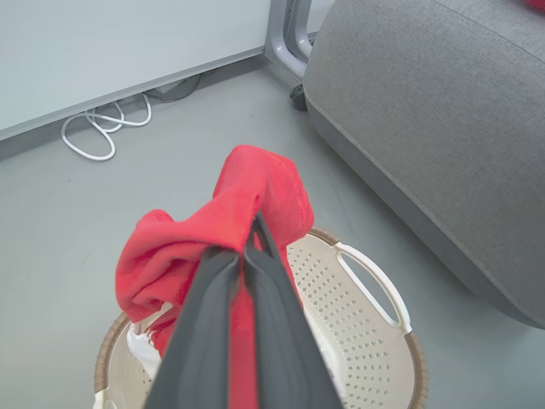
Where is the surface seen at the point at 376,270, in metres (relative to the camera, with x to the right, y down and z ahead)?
(0.111, 0.071, 0.309)

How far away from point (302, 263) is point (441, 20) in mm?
342

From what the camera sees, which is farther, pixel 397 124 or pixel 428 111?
pixel 397 124

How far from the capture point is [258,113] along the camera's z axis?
0.672 m

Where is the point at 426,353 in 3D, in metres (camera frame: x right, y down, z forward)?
(0.234, 0.227, 0.443)

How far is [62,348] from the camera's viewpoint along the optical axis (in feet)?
1.201

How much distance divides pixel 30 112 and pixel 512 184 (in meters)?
0.734

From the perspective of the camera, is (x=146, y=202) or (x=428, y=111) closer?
(x=428, y=111)

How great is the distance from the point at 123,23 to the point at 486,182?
0.598 metres

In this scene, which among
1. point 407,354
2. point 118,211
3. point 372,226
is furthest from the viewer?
point 372,226

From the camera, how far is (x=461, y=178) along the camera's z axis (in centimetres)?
36.2

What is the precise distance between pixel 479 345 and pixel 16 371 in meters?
0.688

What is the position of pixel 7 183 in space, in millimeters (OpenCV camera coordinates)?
(-505, -39, 475)

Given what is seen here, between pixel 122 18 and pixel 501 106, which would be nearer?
pixel 501 106

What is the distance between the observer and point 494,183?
33.4cm

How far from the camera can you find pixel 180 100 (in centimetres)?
65.9

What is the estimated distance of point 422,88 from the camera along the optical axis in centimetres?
35.7

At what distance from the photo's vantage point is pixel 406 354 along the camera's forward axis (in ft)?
0.978

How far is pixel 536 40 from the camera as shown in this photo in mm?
286

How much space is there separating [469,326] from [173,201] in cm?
54.7

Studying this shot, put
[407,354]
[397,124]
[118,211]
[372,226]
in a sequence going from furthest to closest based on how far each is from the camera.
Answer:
[372,226] → [118,211] → [397,124] → [407,354]

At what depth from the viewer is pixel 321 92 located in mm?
502

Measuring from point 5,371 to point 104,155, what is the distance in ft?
1.276
